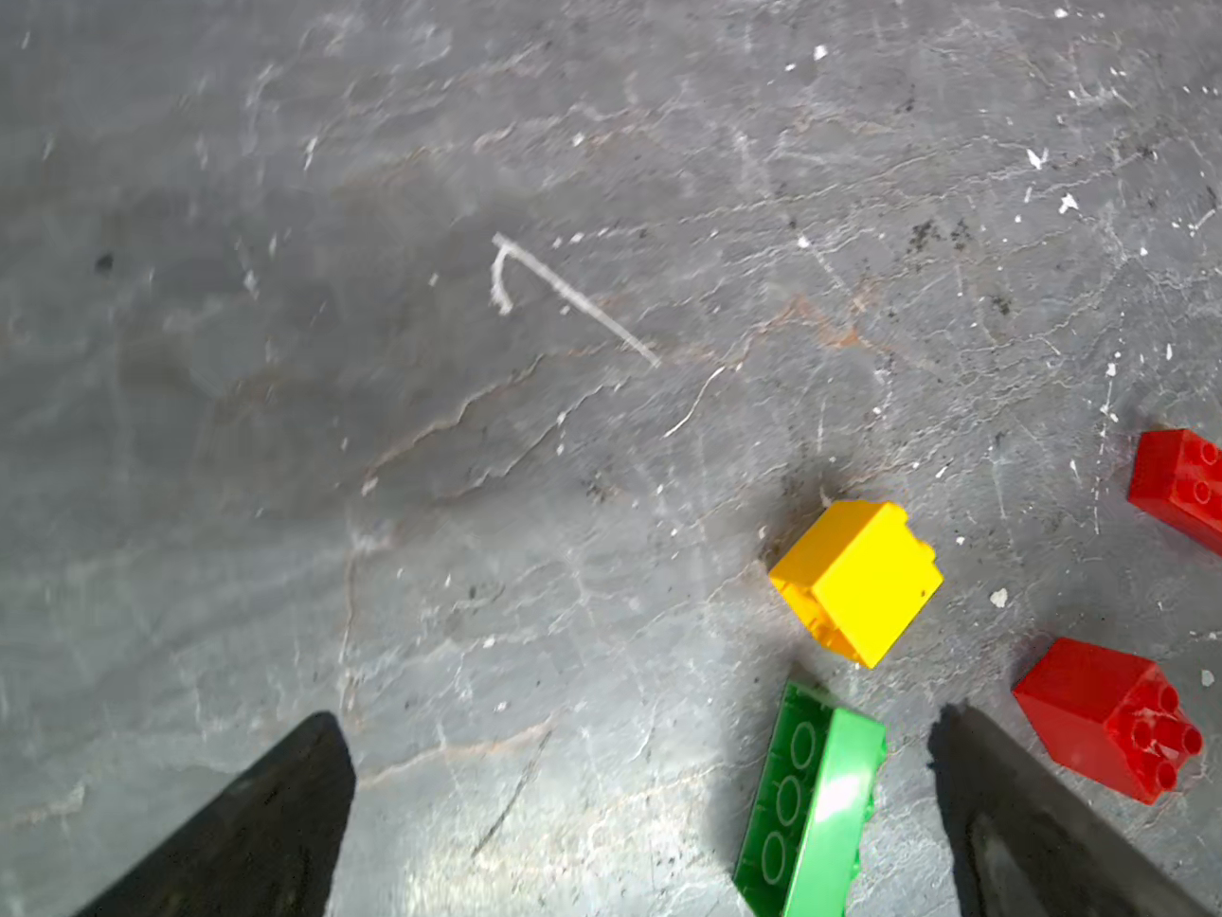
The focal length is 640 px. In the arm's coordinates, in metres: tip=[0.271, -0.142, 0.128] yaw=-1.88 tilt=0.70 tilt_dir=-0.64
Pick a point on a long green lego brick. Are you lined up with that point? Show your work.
Long green lego brick: pixel (814, 805)
Going straight down, the gripper lands at: (549, 630)
Offset right in the picture ≈ 0.075 m
Offset up in the picture ≈ -0.045 m
Picture right, in the arm's axes = (cos(yaw), sin(yaw)) = (cos(-1.88), sin(-1.88)) = (-0.304, -0.953)
Picture up, in the arm's axes = (-sin(yaw), cos(yaw)) = (0.953, -0.304)
Move = offset right × picture right + offset up × picture up = 0.075 × (-0.304, -0.953) + (-0.045) × (0.953, -0.304) = (-0.066, -0.058) m
New position = tip + move = (0.271, -0.142) + (-0.066, -0.058) = (0.205, -0.200) m
Distance to move = √((-0.066)² + (-0.058)²) = 0.088 m
Lined up (within 0.02 m)? 0.088 ≥ 0.02, so no
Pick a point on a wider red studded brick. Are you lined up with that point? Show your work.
Wider red studded brick: pixel (1199, 489)
Going straight down, the gripper lands at: (549, 630)
Offset right in the picture ≈ 0.261 m
Offset up in the picture ≈ 0.044 m
Picture right, in the arm's axes = (cos(yaw), sin(yaw)) = (cos(-1.88), sin(-1.88)) = (-0.304, -0.953)
Picture up, in the arm's axes = (-sin(yaw), cos(yaw)) = (0.953, -0.304)
Move = offset right × picture right + offset up × picture up = 0.261 × (-0.304, -0.953) + 0.044 × (0.953, -0.304) = (-0.037, -0.262) m
New position = tip + move = (0.271, -0.142) + (-0.037, -0.262) = (0.234, -0.404) m
Distance to move = √((-0.037)² + (-0.262)²) = 0.265 m
Lined up (within 0.02 m)? 0.265 ≥ 0.02, so no
